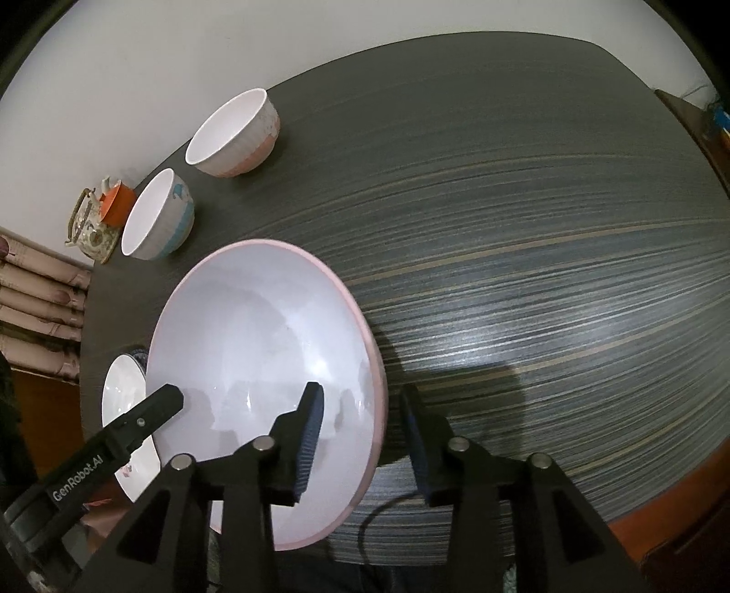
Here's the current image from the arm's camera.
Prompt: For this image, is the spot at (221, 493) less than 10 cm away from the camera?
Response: Yes

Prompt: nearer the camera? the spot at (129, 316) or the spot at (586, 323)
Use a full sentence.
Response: Of the two, the spot at (129, 316) and the spot at (586, 323), the one nearest the camera is the spot at (586, 323).

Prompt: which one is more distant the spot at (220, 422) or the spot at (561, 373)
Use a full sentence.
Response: Comparing how far the spot at (220, 422) and the spot at (561, 373) are from the camera, the farther is the spot at (220, 422).

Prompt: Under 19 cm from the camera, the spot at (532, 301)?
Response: Yes

